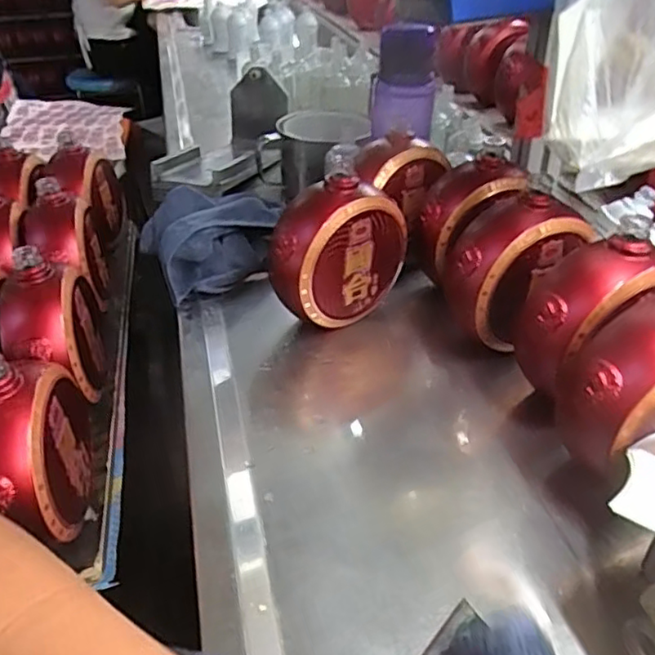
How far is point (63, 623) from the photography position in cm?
21.8

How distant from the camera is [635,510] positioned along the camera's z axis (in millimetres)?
327

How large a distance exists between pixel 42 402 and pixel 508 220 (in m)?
0.39

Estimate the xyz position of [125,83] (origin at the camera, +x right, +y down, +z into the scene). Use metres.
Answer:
(-0.776, -0.936, 2.363)

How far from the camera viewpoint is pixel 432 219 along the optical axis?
0.59m

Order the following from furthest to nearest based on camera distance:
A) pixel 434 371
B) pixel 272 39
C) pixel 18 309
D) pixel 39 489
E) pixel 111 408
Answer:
pixel 272 39, pixel 434 371, pixel 111 408, pixel 18 309, pixel 39 489

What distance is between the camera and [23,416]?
40.9 cm

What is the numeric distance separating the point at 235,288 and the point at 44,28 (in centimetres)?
240.1

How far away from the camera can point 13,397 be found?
1.350 feet

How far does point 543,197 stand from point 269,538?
0.34 m

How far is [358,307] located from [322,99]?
0.56 m

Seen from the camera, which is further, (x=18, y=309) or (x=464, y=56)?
(x=464, y=56)

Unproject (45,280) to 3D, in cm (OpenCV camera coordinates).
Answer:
(-24.3, -4.1, 53.1)

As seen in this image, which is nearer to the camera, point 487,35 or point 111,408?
point 111,408

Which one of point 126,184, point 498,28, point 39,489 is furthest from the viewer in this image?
point 126,184

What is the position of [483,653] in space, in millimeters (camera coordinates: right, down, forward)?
(47, 99, 187)

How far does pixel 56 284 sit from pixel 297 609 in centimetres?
33.9

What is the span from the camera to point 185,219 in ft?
2.03

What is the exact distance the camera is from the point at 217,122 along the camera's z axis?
1.17 metres

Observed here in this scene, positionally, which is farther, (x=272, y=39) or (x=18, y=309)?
(x=272, y=39)

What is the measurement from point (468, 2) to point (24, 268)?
431 mm

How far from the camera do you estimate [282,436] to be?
483mm

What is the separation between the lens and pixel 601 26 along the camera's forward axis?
422mm
